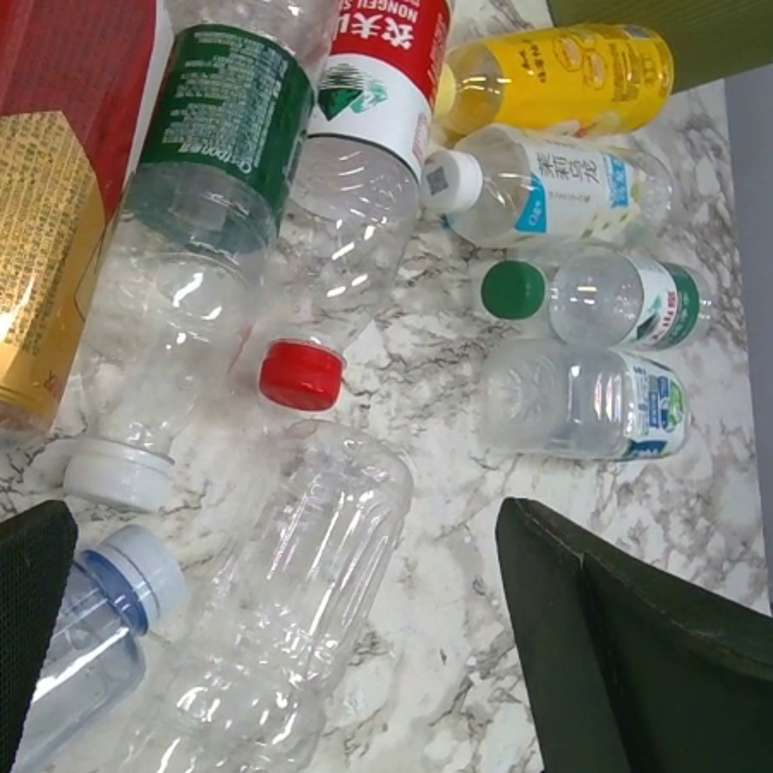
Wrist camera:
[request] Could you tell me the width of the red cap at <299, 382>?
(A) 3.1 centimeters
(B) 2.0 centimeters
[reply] A
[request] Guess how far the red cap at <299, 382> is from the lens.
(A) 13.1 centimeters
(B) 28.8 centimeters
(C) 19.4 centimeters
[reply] B
